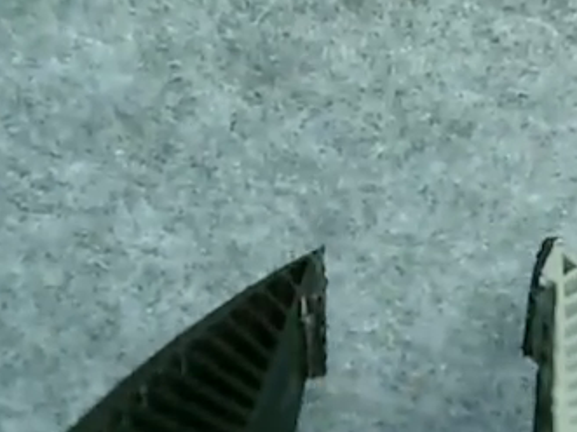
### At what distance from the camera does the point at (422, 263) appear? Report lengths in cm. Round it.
approximately 14 cm

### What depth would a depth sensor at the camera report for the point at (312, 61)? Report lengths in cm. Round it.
approximately 13 cm

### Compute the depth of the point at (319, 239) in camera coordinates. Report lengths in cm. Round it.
approximately 14 cm

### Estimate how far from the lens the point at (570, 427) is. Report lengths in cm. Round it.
approximately 9 cm

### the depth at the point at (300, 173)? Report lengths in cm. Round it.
approximately 14 cm

